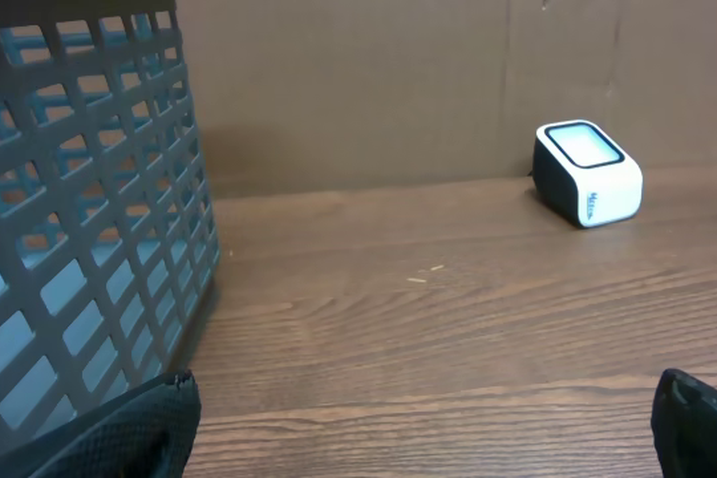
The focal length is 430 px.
Is the basket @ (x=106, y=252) still farther away than 6 centimeters along the line the tool tip is pointing? Return a boolean.
true
What's the lateral misalignment of the basket relative to the jaws (centimetres)?
left: 16.9 centimeters
